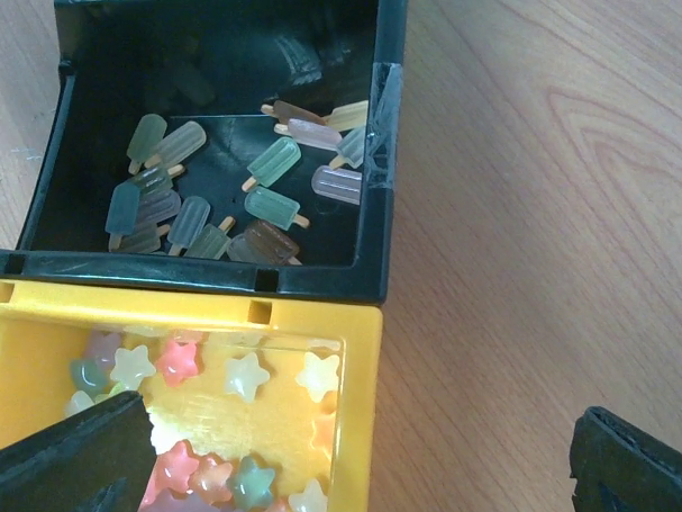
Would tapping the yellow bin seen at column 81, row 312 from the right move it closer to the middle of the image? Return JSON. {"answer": "no"}
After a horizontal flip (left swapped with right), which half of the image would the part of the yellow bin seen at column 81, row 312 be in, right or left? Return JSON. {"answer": "right"}
